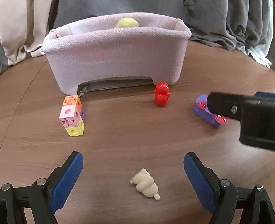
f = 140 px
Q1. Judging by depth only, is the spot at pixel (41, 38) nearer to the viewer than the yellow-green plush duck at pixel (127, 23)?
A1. no

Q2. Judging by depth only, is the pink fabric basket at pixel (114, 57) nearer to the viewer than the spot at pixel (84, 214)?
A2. no

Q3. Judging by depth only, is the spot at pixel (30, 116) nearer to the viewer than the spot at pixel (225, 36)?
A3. yes

